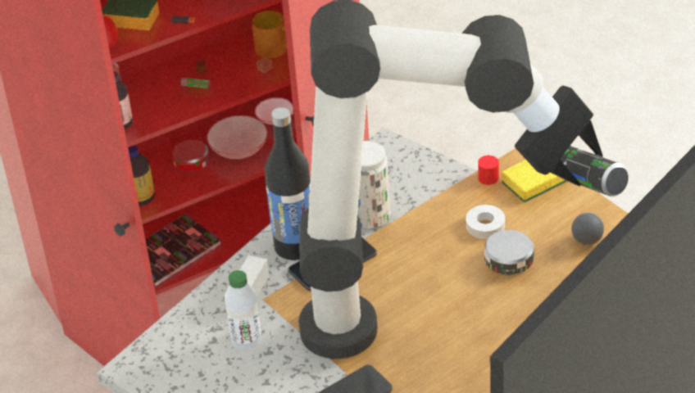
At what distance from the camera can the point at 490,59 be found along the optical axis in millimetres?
2506

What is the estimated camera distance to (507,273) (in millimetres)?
3008

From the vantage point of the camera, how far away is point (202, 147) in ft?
13.738

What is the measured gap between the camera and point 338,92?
2535 mm

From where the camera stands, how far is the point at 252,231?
4.354 metres

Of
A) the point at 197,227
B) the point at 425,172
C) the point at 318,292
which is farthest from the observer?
the point at 197,227

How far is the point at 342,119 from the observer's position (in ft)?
8.498

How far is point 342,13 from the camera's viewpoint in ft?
8.310

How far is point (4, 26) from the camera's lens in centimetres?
349.0

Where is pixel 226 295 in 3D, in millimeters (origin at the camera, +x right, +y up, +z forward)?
(-197, -161, 2868)

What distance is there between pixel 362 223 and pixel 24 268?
1465 mm

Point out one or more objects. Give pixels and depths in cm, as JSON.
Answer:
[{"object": "bottle", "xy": [286, 187], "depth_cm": 296.5}, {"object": "ball", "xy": [588, 228], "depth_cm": 302.2}]

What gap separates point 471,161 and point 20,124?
1.306 meters

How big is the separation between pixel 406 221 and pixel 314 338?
0.351 meters

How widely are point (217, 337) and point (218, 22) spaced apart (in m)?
1.083

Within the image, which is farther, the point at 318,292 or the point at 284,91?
the point at 284,91

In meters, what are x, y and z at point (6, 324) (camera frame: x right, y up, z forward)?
(-0.811, -0.305, 4.181)

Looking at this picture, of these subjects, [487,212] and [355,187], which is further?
[487,212]
